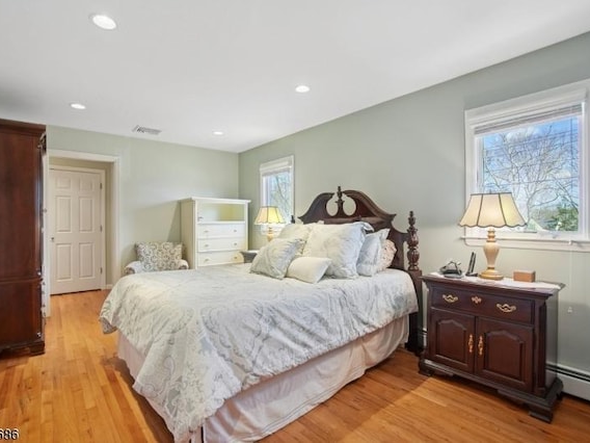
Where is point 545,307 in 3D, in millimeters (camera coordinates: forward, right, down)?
(1984, 1548, 529)

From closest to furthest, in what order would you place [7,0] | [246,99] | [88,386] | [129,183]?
1. [7,0]
2. [88,386]
3. [246,99]
4. [129,183]

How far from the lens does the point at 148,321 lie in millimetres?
1901

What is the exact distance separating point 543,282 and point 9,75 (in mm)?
4554

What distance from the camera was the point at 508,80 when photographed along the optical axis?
8.36 ft

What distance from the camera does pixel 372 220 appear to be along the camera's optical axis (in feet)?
10.8

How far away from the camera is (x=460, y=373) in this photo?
7.65ft

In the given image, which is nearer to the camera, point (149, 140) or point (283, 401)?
point (283, 401)

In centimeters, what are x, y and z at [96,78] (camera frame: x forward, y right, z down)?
(282, -175, -126)

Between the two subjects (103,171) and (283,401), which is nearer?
(283,401)

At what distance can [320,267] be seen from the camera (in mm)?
2512

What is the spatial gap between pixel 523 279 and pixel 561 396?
0.85 meters

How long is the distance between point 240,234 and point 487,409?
13.2ft

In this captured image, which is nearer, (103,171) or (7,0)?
(7,0)

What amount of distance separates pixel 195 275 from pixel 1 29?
2.11 meters

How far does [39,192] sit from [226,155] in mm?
3158

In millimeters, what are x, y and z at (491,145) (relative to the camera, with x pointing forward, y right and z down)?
(2672, 1636, -635)

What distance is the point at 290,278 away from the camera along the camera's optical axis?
261 centimetres

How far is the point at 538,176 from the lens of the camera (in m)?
2.44

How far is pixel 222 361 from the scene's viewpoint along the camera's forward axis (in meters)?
1.59

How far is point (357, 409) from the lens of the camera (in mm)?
2073

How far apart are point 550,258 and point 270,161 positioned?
3.72 m

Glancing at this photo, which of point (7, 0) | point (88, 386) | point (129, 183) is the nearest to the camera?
point (7, 0)
